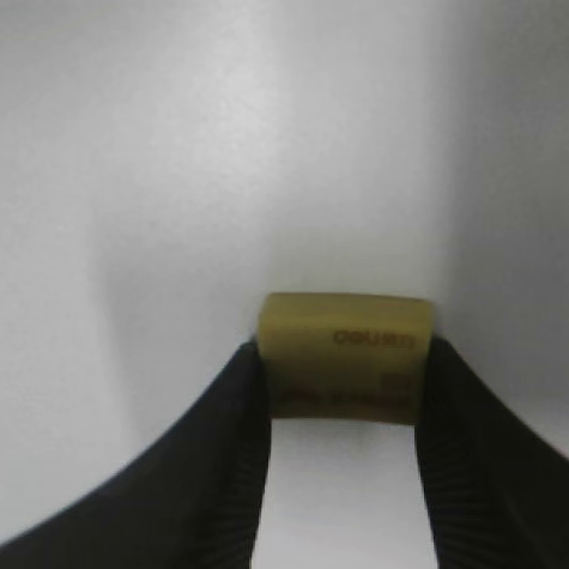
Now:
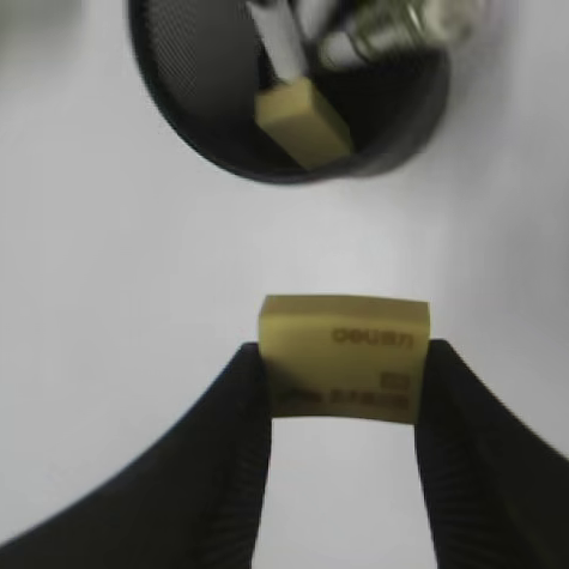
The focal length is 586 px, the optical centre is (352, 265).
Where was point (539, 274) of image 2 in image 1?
[427, 136]
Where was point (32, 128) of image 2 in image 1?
out of view
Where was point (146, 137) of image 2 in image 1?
out of view
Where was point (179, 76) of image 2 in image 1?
out of view
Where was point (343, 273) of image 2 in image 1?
out of view
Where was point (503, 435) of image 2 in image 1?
on the gripper
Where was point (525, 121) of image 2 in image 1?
out of view
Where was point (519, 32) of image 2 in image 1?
out of view
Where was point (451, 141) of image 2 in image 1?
out of view
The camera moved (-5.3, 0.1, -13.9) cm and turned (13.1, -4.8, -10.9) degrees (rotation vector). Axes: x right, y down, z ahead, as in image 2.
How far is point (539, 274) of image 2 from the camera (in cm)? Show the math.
Same point in image 1: (427, 136)
Lens distortion: small
Without the rotation = (427, 136) rotated by (-13.1, 4.8, 10.9) degrees = (486, 291)
Shift in x = 486 - 539 = -53 px
Pixels from centre = 486 - 352 = 134 px
Depth = (focal length * move right - pixels from centre * move ahead) / shift = (586 * (-5.3) - 134 * (-13.9)) / (-53) = (-3105.8 - (-1862.6)) / (-53) = -1243.2 / (-53) = 23.5 cm
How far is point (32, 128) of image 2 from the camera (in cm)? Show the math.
Same point in image 1: out of view, so can't triangulate
Depth: about 26.4 cm
